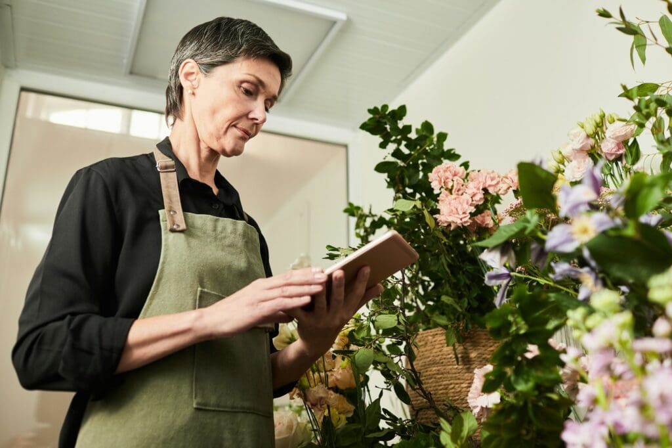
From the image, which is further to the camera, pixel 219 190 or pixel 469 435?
pixel 219 190

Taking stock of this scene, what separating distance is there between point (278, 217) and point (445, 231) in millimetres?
1339

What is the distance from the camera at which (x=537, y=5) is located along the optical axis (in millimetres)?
1967

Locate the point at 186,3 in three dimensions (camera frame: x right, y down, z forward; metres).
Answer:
(-0.55, -0.81, 2.15)

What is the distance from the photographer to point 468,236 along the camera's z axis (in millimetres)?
1572

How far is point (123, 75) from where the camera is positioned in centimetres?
259

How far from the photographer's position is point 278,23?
226 cm

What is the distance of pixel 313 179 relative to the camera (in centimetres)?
297

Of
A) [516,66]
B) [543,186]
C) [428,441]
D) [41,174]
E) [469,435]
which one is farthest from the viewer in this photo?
[41,174]

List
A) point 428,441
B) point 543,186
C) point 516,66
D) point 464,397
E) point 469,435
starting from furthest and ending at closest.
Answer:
point 516,66
point 464,397
point 428,441
point 469,435
point 543,186

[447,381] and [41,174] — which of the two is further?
[41,174]

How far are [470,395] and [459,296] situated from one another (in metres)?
0.61

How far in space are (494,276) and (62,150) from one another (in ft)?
7.41

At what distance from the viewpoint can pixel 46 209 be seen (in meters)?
2.43

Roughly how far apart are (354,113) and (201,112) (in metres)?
1.80

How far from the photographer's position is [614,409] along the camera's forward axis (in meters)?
0.48

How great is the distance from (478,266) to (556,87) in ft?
2.19

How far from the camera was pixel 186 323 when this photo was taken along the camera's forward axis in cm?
92

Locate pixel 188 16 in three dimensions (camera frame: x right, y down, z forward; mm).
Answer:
(-555, -783, 2221)

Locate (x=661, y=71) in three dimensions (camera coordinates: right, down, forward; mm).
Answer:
(811, -380, 1466)

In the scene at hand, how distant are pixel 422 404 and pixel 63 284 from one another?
3.50ft

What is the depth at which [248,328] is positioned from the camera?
0.93 m

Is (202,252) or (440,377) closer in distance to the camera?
(202,252)
